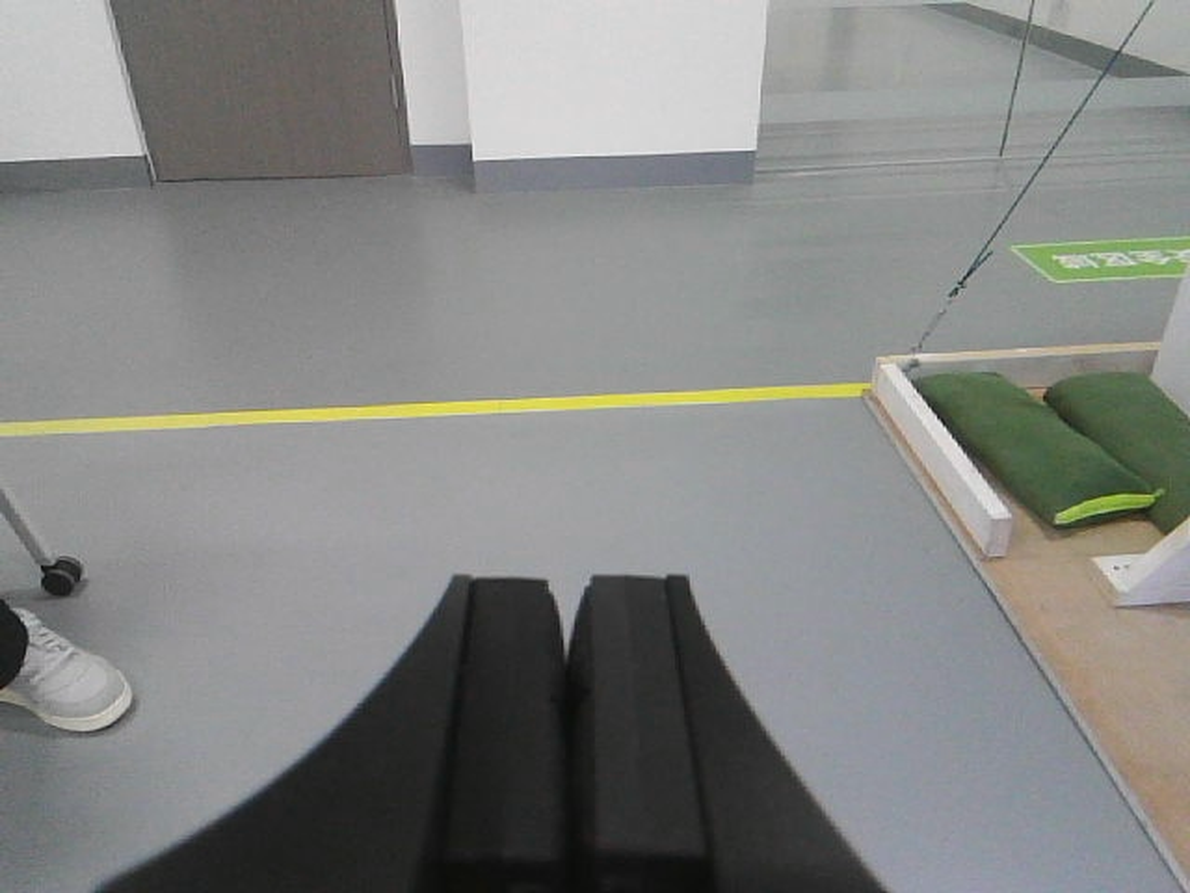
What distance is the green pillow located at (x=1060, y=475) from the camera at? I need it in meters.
Maybe 1.471 meters.
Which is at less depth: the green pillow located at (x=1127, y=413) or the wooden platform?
The wooden platform is closer to the camera.
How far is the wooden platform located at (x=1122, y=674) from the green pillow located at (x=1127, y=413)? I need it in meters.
Best guess: 0.574 meters.
